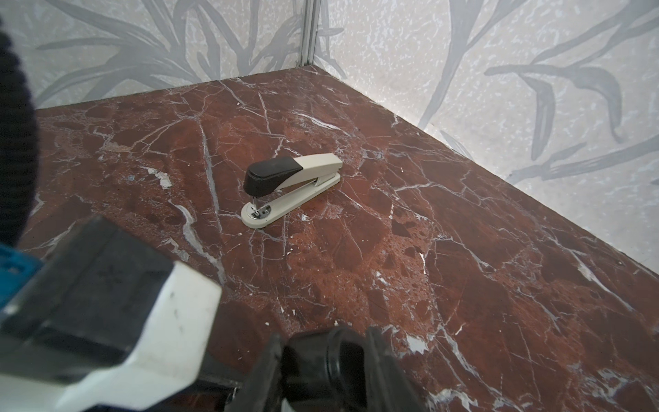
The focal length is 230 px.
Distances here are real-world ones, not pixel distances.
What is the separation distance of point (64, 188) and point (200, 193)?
14.4 centimetres

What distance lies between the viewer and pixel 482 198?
0.387m

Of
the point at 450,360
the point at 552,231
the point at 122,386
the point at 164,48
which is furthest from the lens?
the point at 164,48

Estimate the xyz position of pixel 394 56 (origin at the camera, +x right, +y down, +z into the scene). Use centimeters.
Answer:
(16.7, -31.9, 52.5)

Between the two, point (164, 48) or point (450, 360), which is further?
point (164, 48)

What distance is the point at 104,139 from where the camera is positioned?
1.060ft

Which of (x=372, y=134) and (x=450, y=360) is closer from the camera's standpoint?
(x=450, y=360)

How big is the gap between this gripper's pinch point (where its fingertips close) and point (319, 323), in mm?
134

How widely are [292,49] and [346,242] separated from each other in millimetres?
604

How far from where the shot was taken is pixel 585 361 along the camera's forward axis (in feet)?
0.789

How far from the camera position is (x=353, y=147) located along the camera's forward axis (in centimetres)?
41.9

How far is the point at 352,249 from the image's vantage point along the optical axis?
0.912 feet

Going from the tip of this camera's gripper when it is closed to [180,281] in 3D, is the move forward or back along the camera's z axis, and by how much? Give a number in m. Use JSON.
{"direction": "back", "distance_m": 0.018}

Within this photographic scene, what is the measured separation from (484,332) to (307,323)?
18.5 centimetres

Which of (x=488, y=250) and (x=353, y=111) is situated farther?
(x=353, y=111)

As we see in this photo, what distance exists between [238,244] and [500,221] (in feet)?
1.257

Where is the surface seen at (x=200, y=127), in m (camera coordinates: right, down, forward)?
(-0.195, -0.121, 0.377)

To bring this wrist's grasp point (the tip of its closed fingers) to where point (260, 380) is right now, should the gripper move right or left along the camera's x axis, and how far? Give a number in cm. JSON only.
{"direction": "left", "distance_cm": 1.6}

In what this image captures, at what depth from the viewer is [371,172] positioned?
379 millimetres

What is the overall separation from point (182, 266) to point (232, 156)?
29.3 centimetres

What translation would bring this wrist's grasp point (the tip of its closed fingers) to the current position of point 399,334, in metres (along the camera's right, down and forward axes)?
(0.077, 0.065, 0.130)

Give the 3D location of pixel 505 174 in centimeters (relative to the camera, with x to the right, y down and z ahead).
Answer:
(36.3, -6.1, 45.6)

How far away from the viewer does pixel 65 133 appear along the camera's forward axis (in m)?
0.318

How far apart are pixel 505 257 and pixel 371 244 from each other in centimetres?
19.0

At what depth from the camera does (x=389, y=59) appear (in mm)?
534

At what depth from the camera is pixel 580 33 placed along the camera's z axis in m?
0.331

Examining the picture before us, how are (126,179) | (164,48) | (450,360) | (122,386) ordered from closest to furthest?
(122,386)
(450,360)
(126,179)
(164,48)
